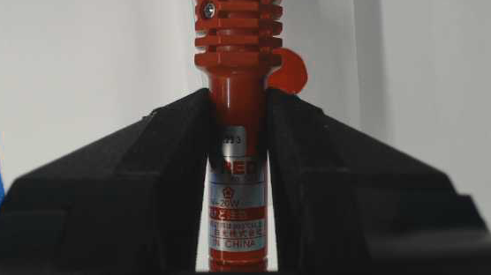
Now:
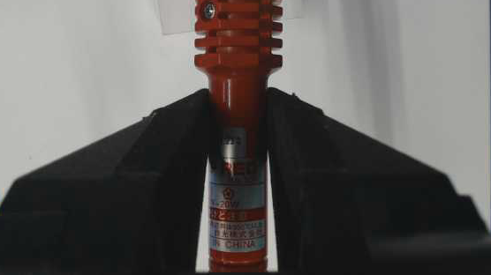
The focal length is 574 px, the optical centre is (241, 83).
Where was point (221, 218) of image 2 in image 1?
moved
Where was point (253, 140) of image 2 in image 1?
moved
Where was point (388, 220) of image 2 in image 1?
on the gripper
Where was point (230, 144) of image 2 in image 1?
moved
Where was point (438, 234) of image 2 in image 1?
on the gripper
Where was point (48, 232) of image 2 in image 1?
on the gripper
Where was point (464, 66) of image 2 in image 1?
out of view
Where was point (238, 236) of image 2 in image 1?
moved
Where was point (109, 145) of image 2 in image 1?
on the gripper
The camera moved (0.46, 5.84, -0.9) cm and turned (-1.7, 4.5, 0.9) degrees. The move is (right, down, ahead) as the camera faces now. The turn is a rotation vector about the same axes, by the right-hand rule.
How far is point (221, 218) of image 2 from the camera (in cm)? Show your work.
Match in image 1: it moved, so can't triangulate
Estimated depth ≈ 15.5 cm
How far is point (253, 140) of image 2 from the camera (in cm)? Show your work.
Match in image 1: it moved, so can't triangulate
Estimated depth ≈ 15.5 cm
